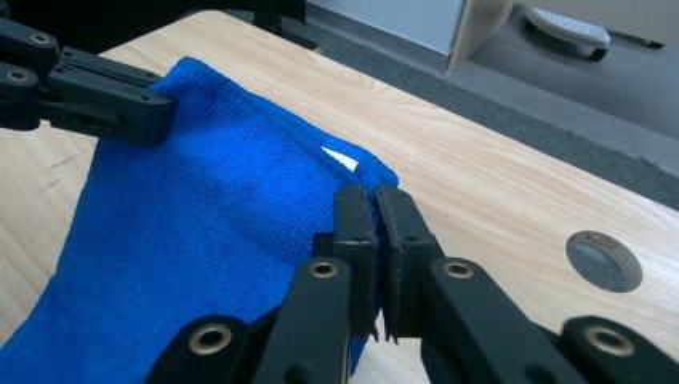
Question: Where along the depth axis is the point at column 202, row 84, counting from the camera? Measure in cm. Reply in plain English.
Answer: The point at column 202, row 84 is at a depth of 13.8 centimeters.

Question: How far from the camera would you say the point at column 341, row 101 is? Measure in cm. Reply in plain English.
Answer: In camera coordinates, the point at column 341, row 101 has a depth of 36.4 centimeters.

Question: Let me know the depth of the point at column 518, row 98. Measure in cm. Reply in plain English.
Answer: Looking through the camera, the point at column 518, row 98 is about 133.3 centimeters away.

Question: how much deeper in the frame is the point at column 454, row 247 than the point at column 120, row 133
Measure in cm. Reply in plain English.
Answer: Along the optical axis, the point at column 454, row 247 is offset behind the point at column 120, row 133 by 12.1 centimeters.

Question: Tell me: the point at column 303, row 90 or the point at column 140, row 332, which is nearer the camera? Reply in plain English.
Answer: Of the point at column 303, row 90 and the point at column 140, row 332, the camera is closer to the point at column 140, row 332.

